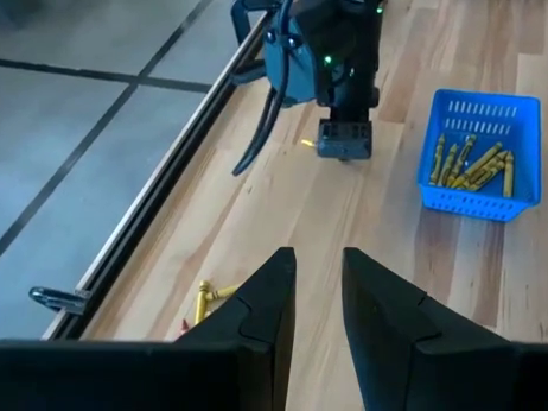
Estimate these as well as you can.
Q: Say left or right: where is the yellow crayon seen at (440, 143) relative to the gripper in the picture?
A: Right
Q: Would the blue basket seen at (498, 118) be too far for the gripper if its fingertips can move just 28 cm? (Y/N)
A: Y
